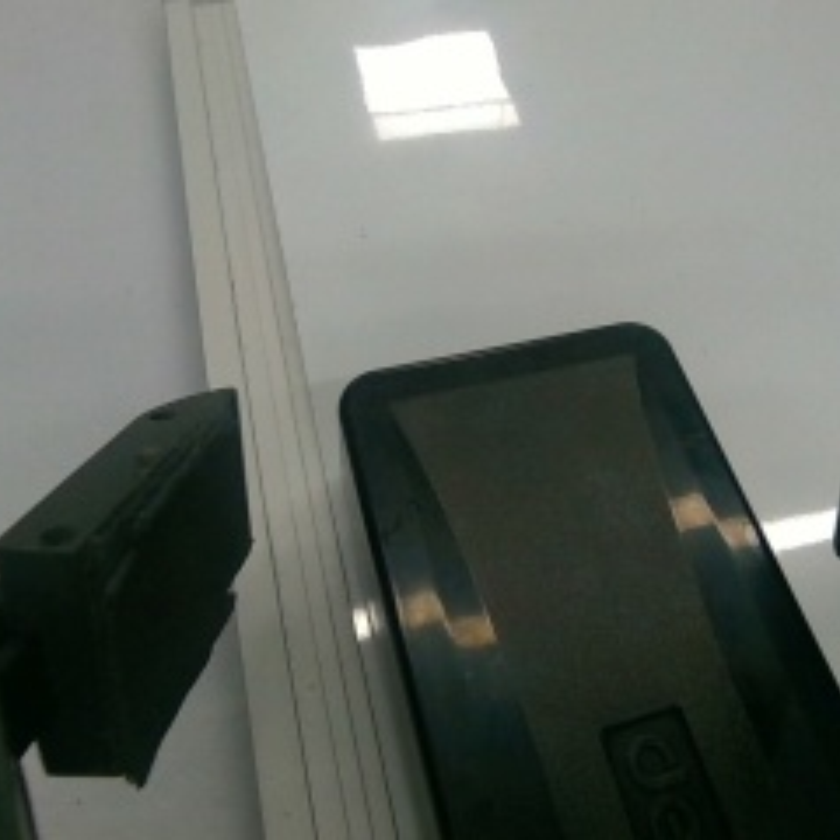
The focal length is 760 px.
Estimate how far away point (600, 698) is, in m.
0.091
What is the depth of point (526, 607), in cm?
9.6
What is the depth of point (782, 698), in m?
0.092
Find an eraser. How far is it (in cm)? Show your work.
Pixel: (582, 579)
Edge pixels: (403, 664), (779, 570)
Apparent span = √((779 − 403)² + (664 − 570)²) = 388 px
Real span ≈ 5.1 cm
Depth = focal length × real span ÷ apparent span = 760 × 5.1 ÷ 388 = 10.0 cm
